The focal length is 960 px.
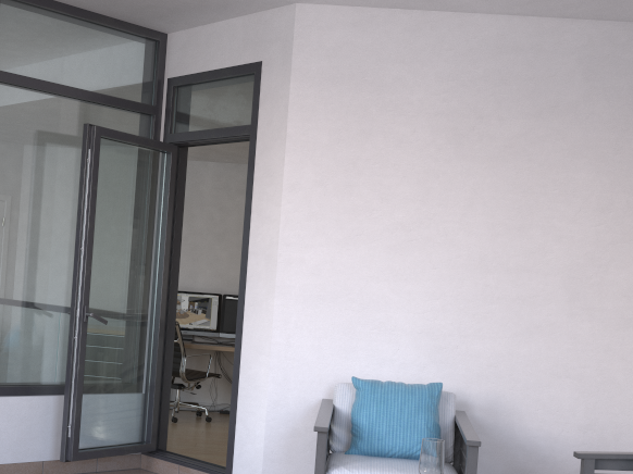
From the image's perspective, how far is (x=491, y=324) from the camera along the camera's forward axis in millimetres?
5582

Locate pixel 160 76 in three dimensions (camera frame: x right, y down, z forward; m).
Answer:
(-1.04, -1.06, 6.41)

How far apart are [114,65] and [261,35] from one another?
40.4 inches

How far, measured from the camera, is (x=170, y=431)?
8.66 metres

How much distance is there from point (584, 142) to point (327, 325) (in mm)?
1778

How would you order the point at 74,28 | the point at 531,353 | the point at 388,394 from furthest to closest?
the point at 74,28 → the point at 531,353 → the point at 388,394

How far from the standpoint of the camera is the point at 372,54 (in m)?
5.65

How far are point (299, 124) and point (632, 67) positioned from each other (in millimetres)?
1894

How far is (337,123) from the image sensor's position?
5618 mm

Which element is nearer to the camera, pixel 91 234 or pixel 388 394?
pixel 388 394

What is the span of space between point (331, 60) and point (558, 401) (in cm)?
234

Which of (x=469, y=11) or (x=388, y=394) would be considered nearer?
(x=388, y=394)

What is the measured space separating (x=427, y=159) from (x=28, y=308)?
2527 mm

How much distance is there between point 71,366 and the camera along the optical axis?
5.60 meters

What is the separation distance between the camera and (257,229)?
5.70m

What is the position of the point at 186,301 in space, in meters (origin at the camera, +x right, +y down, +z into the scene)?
(-1.38, 0.69, 10.20)

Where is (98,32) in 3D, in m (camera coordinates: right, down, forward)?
(-1.38, -1.29, 6.08)

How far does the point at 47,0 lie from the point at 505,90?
2.75m

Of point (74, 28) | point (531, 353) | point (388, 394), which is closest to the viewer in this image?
point (388, 394)

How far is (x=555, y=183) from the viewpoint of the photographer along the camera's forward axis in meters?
5.64

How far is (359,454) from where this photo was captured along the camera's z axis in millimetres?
5027

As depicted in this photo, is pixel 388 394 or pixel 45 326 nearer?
pixel 388 394

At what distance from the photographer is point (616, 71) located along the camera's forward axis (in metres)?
5.69
